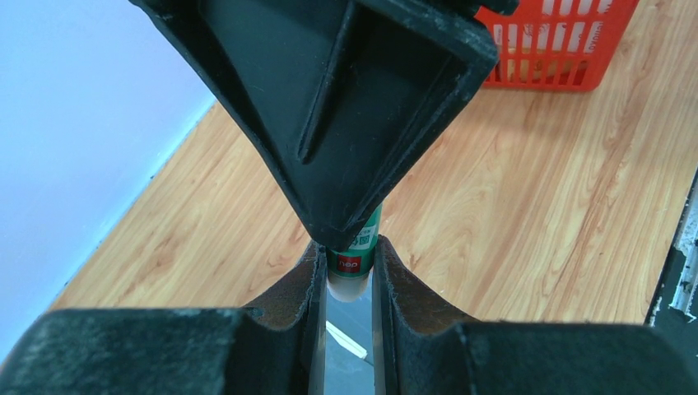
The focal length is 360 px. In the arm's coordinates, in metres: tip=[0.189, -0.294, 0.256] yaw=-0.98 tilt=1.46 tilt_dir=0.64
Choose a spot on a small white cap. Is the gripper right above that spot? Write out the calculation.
Small white cap: at (347, 287)
Spot straight below the gripper: (352, 242)
Gap right in the picture ≈ 0.000 m
Gap up in the picture ≈ -0.021 m
Picture right, in the arm's axes = (cos(yaw), sin(yaw)) = (cos(-0.98), sin(-0.98)) = (0.557, -0.830)
Picture up, in the arm's axes = (-sin(yaw), cos(yaw)) = (0.830, 0.557)
Move = gap right × picture right + gap up × picture up = 0.000 × (0.557, -0.830) + (-0.021) × (0.830, 0.557) = (-0.017, -0.012) m
New position = tip + move = (0.189, -0.294) + (-0.017, -0.012) = (0.172, -0.306) m
Length of the move = √((-0.017)² + (-0.012)²) = 0.021 m
Lined up (within 0.02 m)? 0.021 ≥ 0.02, so no
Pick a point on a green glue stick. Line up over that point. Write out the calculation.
Green glue stick: at (350, 263)
Spot straight below the gripper: (352, 242)
Gap right in the picture ≈ 0.006 m
Gap up in the picture ≈ -0.016 m
Picture right, in the arm's axes = (cos(yaw), sin(yaw)) = (cos(-0.98), sin(-0.98)) = (0.557, -0.830)
Picture up, in the arm's axes = (-sin(yaw), cos(yaw)) = (0.830, 0.557)
Move = gap right × picture right + gap up × picture up = 0.006 × (0.557, -0.830) + (-0.016) × (0.830, 0.557) = (-0.010, -0.014) m
New position = tip + move = (0.189, -0.294) + (-0.010, -0.014) = (0.179, -0.308) m
Length of the move = √((-0.010)² + (-0.014)²) = 0.017 m
Already lined up (within 0.02 m)? 0.017 < 0.02, so yes
